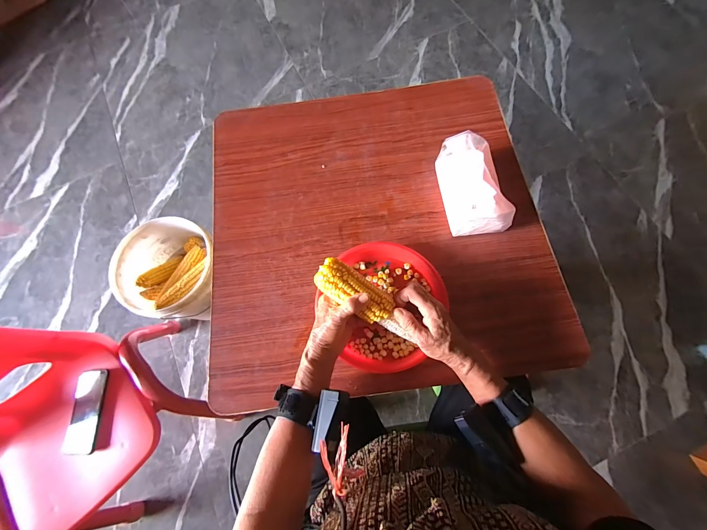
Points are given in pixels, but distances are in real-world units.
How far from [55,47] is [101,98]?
0.430 m

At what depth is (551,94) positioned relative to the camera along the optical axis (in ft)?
4.281

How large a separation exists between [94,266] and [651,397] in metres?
1.796

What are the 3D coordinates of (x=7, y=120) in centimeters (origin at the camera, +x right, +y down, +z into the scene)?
(-139.0, -58.0, 119.7)

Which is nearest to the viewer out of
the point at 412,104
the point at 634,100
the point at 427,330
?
the point at 427,330

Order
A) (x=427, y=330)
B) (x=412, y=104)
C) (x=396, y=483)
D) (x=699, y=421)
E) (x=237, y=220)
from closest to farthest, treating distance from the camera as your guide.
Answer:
(x=396, y=483) < (x=427, y=330) < (x=237, y=220) < (x=412, y=104) < (x=699, y=421)

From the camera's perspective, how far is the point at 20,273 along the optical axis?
94.9cm

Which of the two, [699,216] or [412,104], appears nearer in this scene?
[412,104]

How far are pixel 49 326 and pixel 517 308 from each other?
1.269m

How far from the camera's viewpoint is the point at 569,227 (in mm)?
1093

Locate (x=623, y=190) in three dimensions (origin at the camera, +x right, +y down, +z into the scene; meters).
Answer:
(1.047, -0.288, 1.163)

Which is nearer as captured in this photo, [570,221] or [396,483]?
[396,483]

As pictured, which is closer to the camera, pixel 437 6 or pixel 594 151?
pixel 594 151

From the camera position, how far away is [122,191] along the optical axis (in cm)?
110.2

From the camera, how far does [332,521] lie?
292 millimetres

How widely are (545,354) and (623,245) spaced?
94.2cm

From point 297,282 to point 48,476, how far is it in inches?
23.67

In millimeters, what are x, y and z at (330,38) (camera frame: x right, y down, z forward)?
(-105, -1039, 1371)

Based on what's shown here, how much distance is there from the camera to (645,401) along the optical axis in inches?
35.54

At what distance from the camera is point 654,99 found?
1359 mm

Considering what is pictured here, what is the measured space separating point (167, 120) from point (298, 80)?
564 millimetres

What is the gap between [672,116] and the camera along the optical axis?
1.343m

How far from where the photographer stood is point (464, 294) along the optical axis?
1.613 ft
